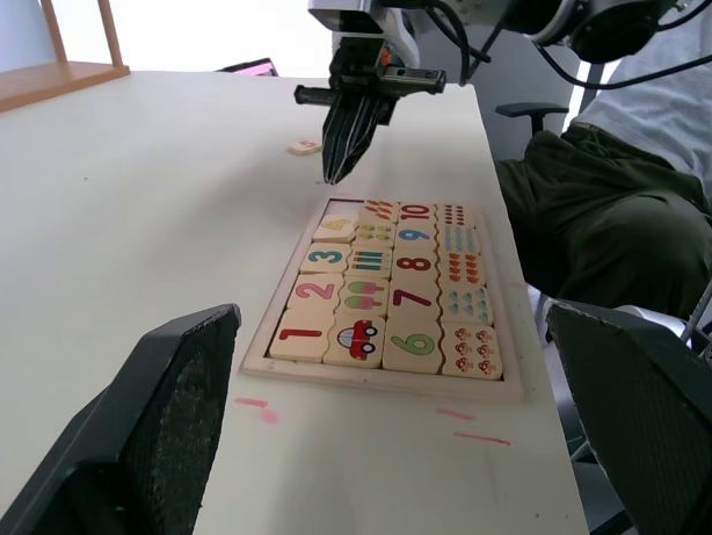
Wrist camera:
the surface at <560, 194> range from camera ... 957 mm
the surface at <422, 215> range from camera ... 343 mm
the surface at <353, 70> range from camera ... 334 mm
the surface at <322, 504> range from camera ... 163 mm
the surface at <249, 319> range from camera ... 247 mm
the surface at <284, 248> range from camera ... 310 mm
